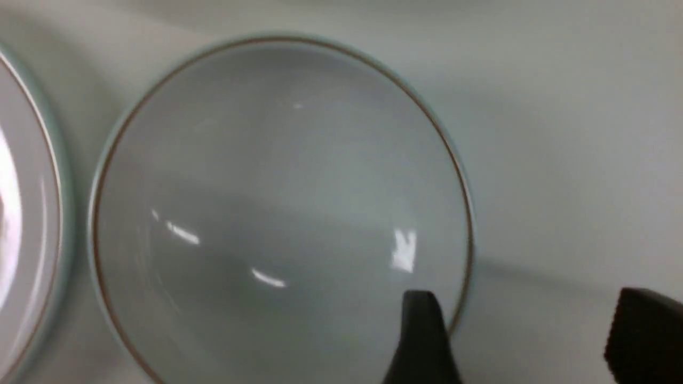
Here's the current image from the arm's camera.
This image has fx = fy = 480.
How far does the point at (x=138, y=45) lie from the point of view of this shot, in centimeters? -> 20.9 cm.
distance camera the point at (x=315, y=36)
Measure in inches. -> 8.2 in.
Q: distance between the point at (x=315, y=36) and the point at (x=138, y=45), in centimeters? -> 7.6 cm.
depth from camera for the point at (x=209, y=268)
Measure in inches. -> 8.2 in.
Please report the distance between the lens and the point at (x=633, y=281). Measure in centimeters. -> 20.8 cm.
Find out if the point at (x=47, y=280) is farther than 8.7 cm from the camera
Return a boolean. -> True
